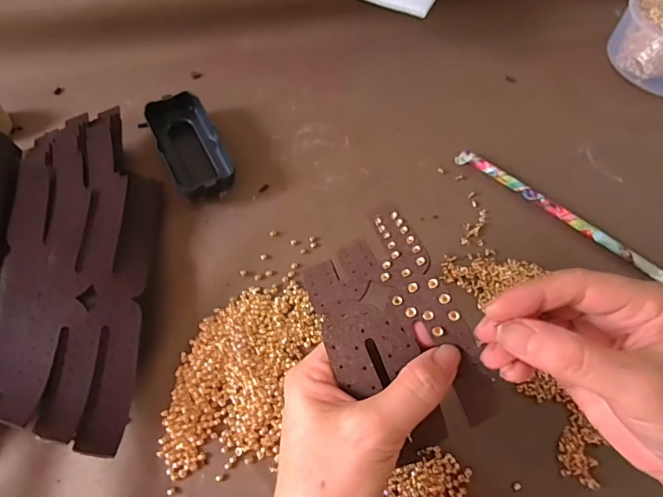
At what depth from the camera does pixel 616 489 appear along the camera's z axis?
0.288 meters

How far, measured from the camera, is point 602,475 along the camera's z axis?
29.2cm

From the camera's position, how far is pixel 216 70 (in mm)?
463

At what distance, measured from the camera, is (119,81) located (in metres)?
0.438

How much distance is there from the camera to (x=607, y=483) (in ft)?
0.951

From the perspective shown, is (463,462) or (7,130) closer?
(463,462)

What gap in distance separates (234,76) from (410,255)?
1.048 ft

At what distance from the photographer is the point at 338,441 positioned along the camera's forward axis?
196 millimetres

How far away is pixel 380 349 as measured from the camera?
8.83 inches

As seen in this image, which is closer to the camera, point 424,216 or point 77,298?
point 77,298

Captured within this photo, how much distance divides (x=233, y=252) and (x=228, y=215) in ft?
0.120

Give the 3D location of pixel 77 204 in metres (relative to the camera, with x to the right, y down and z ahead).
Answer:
(-0.194, -0.033, 0.327)

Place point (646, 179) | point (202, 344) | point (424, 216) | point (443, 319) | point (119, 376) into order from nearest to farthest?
point (443, 319)
point (119, 376)
point (202, 344)
point (424, 216)
point (646, 179)

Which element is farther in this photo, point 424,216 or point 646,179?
point 646,179

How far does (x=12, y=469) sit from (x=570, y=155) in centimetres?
51.6

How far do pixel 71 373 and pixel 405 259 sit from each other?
0.214 meters

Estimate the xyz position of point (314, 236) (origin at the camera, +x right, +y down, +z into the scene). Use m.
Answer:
(-0.015, -0.010, 0.369)

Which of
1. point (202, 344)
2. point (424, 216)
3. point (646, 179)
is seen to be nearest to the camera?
point (202, 344)

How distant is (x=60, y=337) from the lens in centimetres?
27.6

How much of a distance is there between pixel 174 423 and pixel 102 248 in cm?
13.2

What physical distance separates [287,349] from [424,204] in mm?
175

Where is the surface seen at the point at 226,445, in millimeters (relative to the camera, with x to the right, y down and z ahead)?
(-67, 126, 282)

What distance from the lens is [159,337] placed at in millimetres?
306
